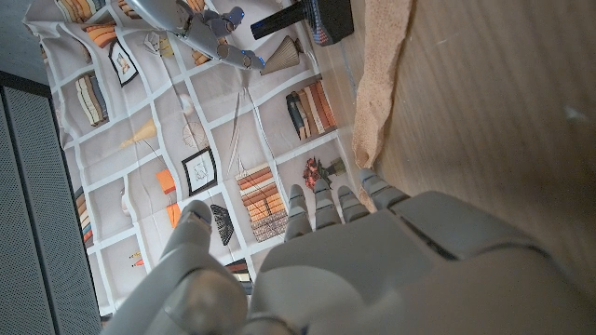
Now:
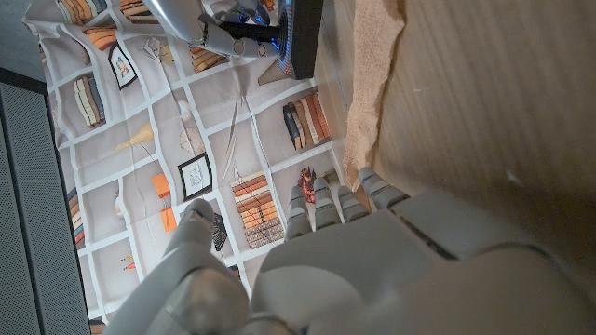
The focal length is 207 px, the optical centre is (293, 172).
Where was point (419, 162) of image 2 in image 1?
[443, 127]
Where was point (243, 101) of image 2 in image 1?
[245, 93]
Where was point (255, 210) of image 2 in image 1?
[261, 203]
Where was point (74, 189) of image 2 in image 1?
[80, 188]
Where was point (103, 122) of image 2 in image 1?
[106, 120]
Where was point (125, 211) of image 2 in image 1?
[131, 208]
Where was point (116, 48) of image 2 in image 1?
[116, 45]
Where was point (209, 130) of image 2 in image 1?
[212, 124]
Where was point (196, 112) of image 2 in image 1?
[198, 105]
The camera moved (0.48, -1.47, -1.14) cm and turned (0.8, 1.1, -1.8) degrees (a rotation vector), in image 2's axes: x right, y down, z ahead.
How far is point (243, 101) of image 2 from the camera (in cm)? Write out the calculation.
Same point in image 1: (245, 93)
Lens distortion: small, but non-square pixels can throw off triangulation
Estimated depth ≈ 61.6 cm
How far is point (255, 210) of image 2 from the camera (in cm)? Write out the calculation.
Same point in image 1: (261, 203)
Lens distortion: small
Corrected for the turn = (261, 203) rotated by (-0.8, -1.1, 1.8) degrees = (256, 205)
Parallax in y = 205 - 210 = -5 px, too small to triangulate
Estimated depth ≈ 59.0 cm
